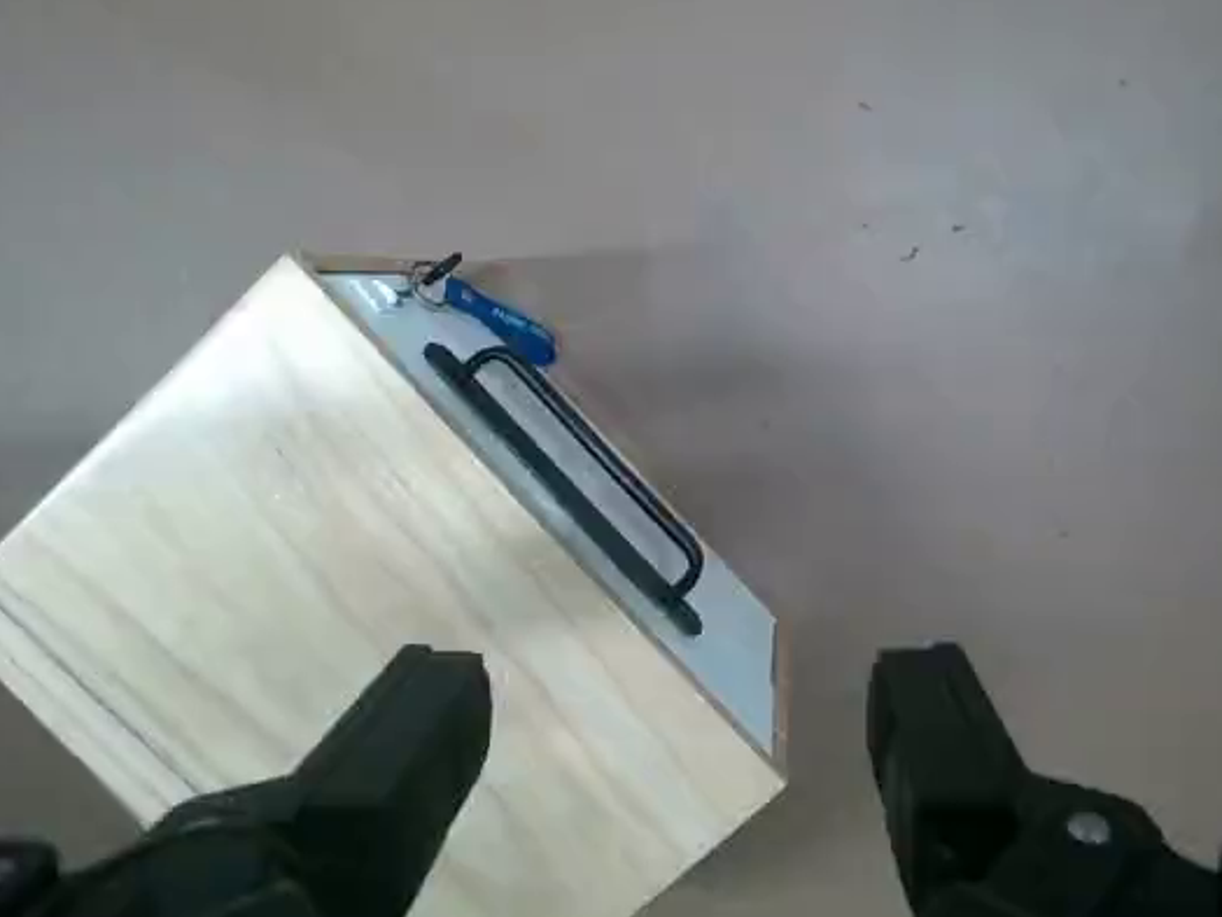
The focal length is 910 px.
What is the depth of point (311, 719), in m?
0.438
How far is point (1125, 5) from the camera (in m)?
0.580
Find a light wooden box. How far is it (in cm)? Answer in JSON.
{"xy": [304, 512], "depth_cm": 42.7}
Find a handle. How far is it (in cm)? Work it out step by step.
Position in the image: (460, 374)
Opposite edges: (556, 495), (609, 446)
Size in the image = √((609 - 556)² + (495 - 446)²) = 72 px
True size ≈ 3.7 cm
Depth = focal length · true size / size in the image = 910 · 3.7 / 72 = 46.8 cm
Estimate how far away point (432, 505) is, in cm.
42.3
